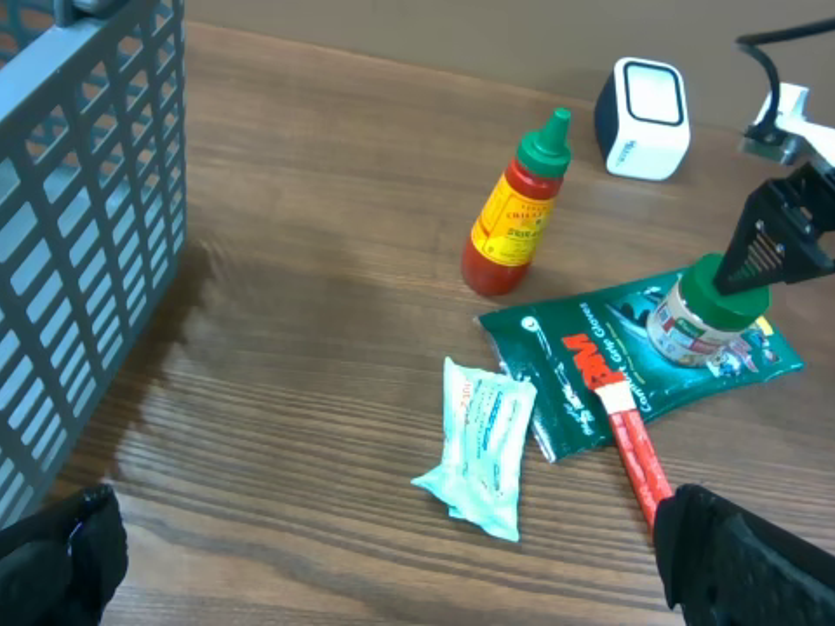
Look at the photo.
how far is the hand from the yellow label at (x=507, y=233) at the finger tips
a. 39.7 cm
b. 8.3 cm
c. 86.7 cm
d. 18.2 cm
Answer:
a. 39.7 cm
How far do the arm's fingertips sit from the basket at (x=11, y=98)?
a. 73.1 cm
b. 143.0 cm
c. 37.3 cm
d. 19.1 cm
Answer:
d. 19.1 cm
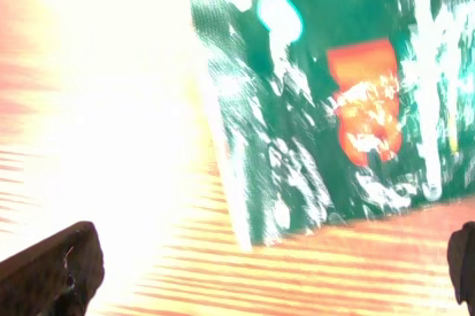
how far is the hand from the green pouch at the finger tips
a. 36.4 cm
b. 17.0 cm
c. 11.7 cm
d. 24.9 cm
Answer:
c. 11.7 cm
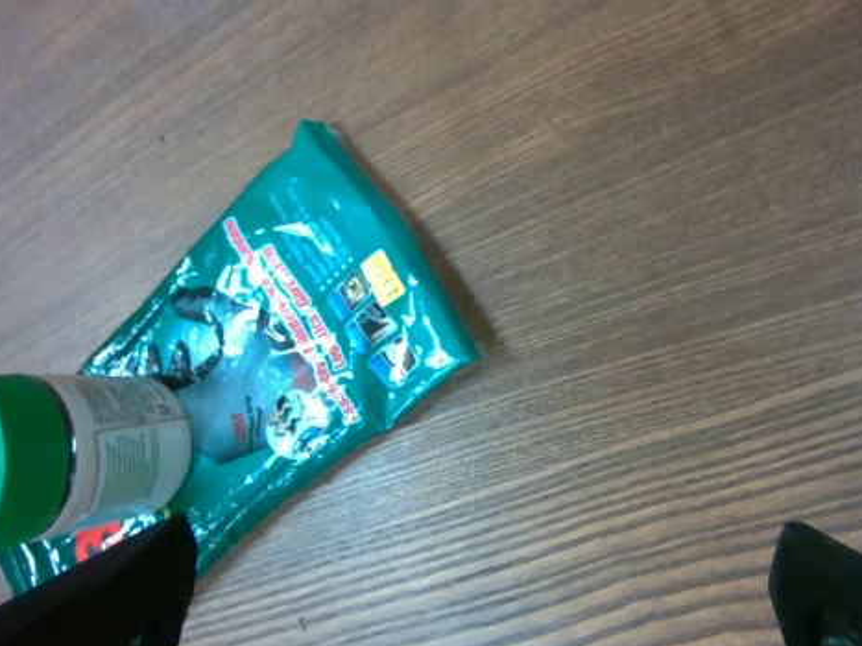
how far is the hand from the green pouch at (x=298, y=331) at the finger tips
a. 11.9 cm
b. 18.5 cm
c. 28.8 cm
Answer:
b. 18.5 cm
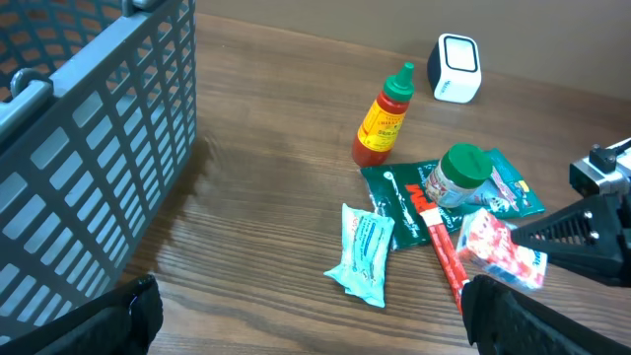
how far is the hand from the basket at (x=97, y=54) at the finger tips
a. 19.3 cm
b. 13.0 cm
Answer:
a. 19.3 cm
